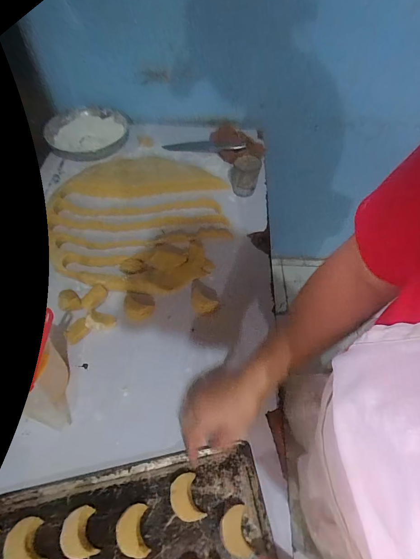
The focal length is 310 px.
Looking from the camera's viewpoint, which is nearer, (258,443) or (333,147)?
(258,443)

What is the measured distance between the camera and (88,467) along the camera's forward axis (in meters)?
0.505

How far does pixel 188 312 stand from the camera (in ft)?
2.195

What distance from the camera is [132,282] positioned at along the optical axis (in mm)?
685

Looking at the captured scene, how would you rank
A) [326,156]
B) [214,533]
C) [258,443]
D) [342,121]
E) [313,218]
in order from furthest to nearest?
1. [313,218]
2. [326,156]
3. [342,121]
4. [258,443]
5. [214,533]

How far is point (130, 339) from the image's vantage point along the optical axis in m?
0.628

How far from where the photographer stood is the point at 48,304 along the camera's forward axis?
0.678m

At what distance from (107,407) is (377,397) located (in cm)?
48.5

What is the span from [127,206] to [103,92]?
0.524 m

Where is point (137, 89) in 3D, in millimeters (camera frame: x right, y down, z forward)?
(-245, -645, 1065)

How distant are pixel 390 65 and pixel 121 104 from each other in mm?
956

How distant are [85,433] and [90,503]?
10.3 centimetres

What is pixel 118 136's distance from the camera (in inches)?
39.77

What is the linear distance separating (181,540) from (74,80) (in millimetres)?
1260

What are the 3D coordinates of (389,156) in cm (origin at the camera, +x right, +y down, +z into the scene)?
(80.1, -55.3, 140.2)

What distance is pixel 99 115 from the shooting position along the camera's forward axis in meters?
1.046

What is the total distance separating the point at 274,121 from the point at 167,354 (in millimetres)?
970

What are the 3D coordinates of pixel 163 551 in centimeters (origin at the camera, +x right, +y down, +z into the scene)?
(-6.6, 38.3, 44.1)

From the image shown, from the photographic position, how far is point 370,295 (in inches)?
16.14

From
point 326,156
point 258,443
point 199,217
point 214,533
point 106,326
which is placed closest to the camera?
point 214,533

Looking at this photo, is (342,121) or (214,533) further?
(342,121)

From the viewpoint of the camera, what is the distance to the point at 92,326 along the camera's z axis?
61.9 cm

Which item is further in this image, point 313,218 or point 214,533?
point 313,218
